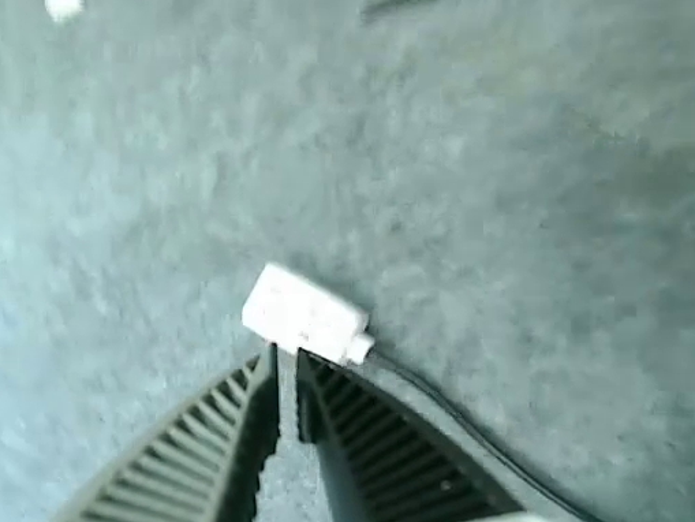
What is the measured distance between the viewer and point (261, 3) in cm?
25.7

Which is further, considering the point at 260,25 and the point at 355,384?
the point at 260,25

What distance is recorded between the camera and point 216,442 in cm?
9.6

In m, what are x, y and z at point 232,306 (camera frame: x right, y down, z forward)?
(-0.048, 0.019, 0.261)

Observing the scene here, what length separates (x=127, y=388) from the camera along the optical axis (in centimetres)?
27.4

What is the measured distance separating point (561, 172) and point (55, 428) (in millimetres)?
244

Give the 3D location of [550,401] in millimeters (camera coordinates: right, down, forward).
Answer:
(72, 49, 222)

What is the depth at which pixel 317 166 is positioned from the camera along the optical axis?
0.248m

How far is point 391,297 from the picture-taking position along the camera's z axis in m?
0.239

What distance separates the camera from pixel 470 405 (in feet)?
0.760

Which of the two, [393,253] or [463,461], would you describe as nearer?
[463,461]

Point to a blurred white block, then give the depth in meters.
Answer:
(305, 316), 0.247 meters

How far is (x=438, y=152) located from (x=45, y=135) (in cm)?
17.6

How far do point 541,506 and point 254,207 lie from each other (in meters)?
0.158

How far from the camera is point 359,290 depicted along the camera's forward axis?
0.243 m

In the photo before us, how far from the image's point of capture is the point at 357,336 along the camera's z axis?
0.795 ft

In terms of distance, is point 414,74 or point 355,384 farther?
point 414,74

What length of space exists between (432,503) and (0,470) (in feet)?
0.910
